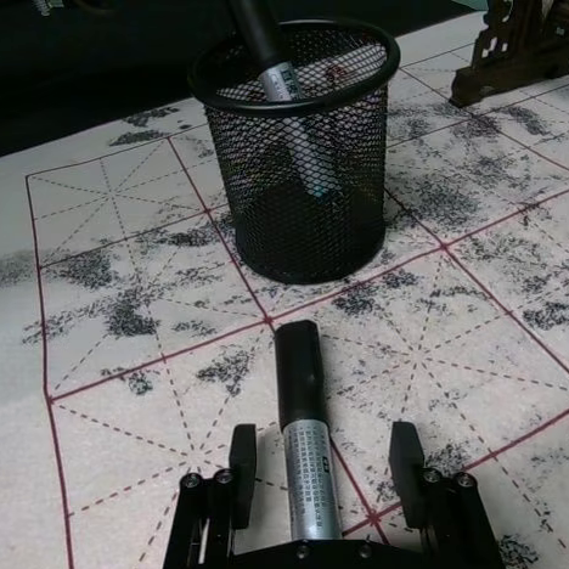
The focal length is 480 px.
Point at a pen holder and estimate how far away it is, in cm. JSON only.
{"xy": [317, 207], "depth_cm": 21.2}
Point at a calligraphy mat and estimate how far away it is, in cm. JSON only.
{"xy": [547, 268], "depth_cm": 23.4}
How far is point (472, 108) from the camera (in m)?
0.342
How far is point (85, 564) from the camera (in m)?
0.162
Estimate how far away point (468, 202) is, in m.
0.273
